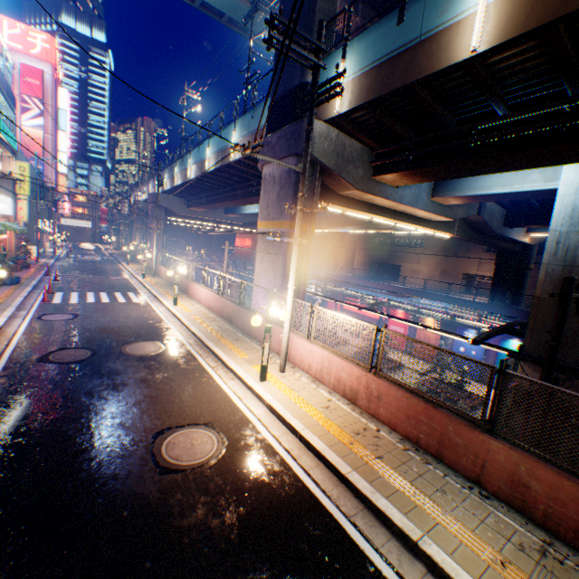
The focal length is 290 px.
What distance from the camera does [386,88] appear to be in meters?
9.65

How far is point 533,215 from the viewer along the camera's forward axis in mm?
22344

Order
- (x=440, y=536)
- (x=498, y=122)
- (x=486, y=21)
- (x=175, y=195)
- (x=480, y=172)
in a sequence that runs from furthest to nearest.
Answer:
(x=175, y=195) → (x=480, y=172) → (x=498, y=122) → (x=486, y=21) → (x=440, y=536)

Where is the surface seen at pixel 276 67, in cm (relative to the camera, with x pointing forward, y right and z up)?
(432, -20, 332)

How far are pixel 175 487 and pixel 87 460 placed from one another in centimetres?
175

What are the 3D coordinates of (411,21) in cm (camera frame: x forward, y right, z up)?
(891, 375, 826)

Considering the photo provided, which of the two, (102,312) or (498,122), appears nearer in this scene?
(498,122)

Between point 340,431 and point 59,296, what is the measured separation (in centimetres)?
1760

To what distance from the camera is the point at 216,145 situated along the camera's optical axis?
864 inches

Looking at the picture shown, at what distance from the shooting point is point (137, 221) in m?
49.7

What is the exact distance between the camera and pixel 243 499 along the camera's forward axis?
184 inches

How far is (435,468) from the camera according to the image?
5598 mm

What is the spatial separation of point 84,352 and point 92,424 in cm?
438

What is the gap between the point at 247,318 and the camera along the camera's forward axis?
12.5m

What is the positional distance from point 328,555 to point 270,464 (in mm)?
1809

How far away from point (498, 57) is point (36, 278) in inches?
1043

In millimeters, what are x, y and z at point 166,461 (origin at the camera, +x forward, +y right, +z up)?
(5273, -2249, -3139)

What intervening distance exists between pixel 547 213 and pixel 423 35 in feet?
66.3

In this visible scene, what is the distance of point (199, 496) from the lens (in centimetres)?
464

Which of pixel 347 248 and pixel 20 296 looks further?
pixel 347 248

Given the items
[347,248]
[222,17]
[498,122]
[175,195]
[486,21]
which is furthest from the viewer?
[347,248]

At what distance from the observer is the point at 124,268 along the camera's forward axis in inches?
1259

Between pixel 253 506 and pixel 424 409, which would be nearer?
pixel 253 506
